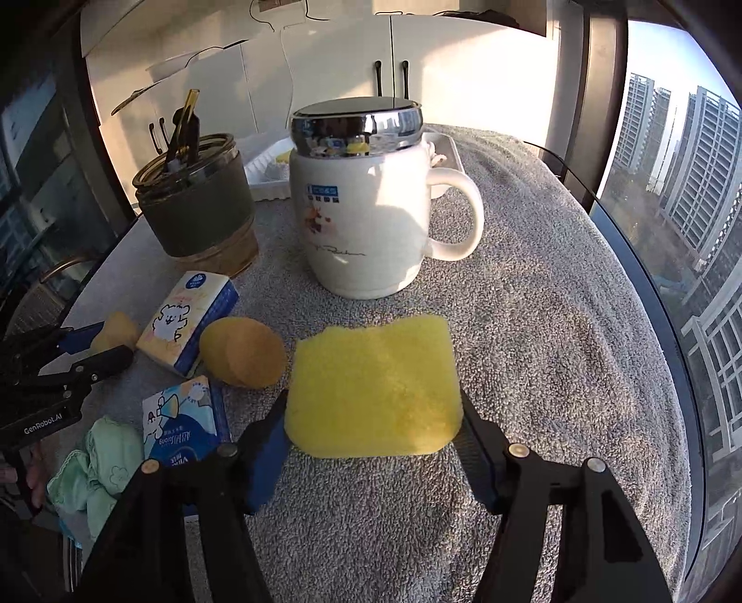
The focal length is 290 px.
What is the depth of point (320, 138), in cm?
11.7
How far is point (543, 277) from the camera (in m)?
0.198
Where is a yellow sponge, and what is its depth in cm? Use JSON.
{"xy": [372, 390], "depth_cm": 10.0}
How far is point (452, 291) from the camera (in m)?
0.192
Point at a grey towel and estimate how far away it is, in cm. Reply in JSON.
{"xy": [560, 359], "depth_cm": 15.3}
